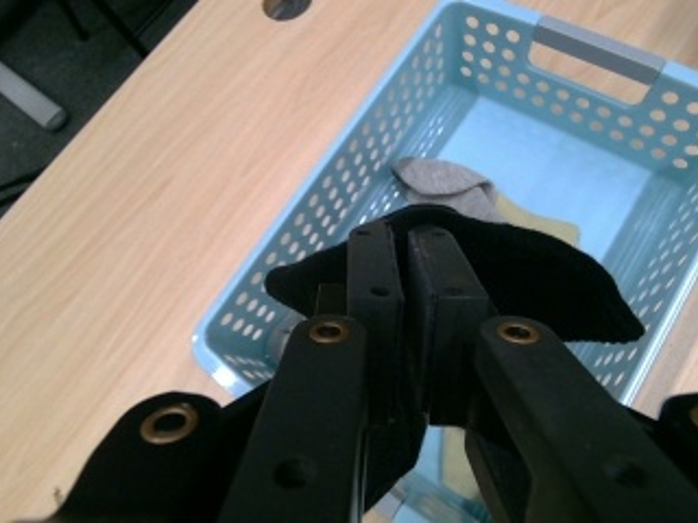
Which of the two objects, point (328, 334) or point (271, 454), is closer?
point (271, 454)

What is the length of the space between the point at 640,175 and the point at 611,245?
60 millimetres

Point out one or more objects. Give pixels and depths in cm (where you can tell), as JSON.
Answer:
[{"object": "grey sock", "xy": [441, 179], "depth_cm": 34.6}, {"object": "basket", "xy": [603, 66]}, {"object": "black sock", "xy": [544, 286]}]

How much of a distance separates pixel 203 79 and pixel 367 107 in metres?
0.215

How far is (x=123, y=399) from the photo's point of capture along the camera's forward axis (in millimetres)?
357

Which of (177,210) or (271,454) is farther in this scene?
(177,210)

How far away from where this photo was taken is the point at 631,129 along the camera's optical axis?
0.316 m

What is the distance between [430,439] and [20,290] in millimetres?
354

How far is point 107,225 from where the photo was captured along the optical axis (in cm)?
40.8

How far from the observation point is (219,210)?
39.4 cm

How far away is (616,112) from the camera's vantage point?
0.312 meters

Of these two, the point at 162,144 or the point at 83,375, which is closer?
the point at 83,375

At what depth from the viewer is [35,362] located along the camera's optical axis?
38.0 centimetres

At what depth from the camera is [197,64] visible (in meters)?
0.447

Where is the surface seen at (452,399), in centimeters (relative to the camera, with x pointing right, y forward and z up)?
(1.9, 8.8, -2.6)

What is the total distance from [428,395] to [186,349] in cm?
30.7

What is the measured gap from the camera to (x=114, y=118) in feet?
1.459

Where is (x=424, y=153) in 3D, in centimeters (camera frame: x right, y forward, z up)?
(5.9, 37.2, 8.5)
